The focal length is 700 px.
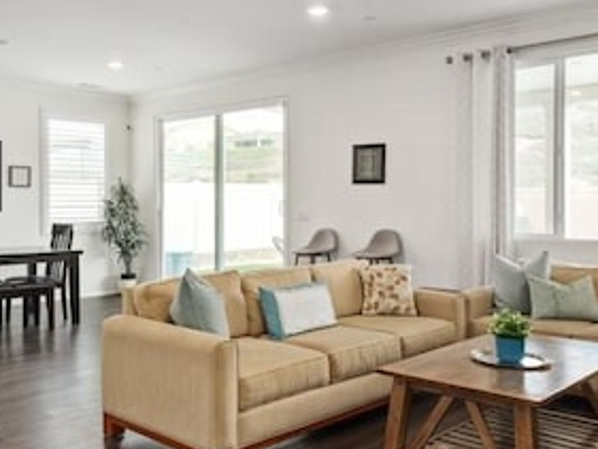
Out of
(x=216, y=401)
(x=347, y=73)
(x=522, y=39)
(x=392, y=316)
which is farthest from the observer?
(x=347, y=73)

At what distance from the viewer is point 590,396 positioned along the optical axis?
11.8 feet

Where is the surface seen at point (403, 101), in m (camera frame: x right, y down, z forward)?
(0.97, -1.16, 6.53)

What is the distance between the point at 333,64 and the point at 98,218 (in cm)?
395

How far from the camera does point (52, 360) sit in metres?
5.41

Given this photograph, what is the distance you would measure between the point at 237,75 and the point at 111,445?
17.2ft

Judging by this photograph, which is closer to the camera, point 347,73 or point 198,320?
point 198,320

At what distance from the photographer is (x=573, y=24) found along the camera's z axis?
217 inches

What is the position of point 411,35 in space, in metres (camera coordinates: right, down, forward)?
(1.01, -1.71, 6.28)

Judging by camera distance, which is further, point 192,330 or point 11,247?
point 11,247

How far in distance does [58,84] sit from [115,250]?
228 centimetres

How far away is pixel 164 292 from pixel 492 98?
3.39 m

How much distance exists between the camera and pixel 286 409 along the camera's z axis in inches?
135

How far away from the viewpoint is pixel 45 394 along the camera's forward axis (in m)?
4.48

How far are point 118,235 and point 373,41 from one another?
14.2 feet

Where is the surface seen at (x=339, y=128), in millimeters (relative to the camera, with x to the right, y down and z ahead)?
(402, -973, 7041)

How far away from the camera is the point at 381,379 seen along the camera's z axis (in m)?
4.10

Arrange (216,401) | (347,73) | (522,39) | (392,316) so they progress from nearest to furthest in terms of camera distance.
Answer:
(216,401) < (392,316) < (522,39) < (347,73)

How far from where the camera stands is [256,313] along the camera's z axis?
4262 millimetres

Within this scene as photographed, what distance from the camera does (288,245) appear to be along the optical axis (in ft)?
24.8

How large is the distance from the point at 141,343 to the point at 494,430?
1833mm

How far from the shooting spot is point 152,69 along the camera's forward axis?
24.9ft

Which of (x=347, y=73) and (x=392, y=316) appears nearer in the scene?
(x=392, y=316)
